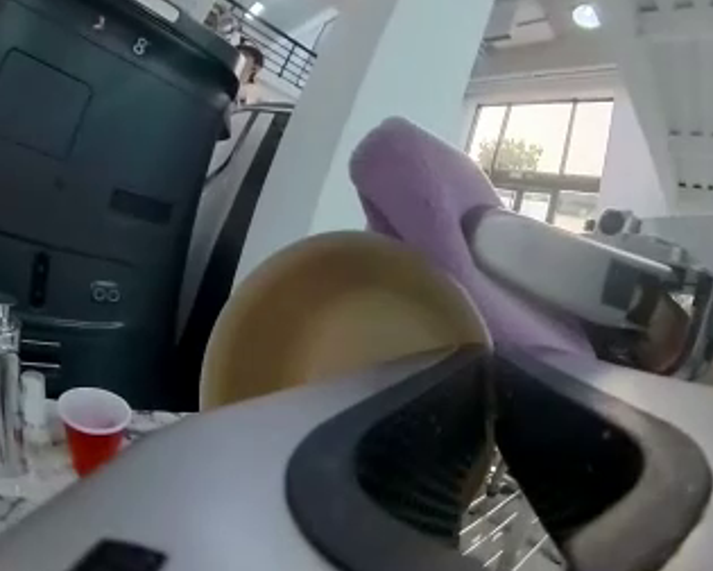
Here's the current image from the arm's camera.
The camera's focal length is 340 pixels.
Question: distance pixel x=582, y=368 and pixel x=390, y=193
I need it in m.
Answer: 0.078

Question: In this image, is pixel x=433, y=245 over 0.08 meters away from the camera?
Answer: Yes.

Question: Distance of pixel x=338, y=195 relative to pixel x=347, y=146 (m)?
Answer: 0.070

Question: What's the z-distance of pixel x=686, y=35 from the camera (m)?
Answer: 0.986

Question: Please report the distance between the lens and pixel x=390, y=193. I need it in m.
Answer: 0.110

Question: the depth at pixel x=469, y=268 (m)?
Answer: 0.113

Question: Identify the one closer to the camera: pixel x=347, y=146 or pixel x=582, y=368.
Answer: pixel x=582, y=368

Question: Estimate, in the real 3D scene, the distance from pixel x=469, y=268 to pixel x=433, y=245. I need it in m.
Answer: 0.015

